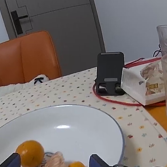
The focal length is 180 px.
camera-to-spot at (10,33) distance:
62.4 inches
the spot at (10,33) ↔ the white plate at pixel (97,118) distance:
62.6 inches
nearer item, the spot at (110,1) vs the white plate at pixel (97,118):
the white plate at pixel (97,118)
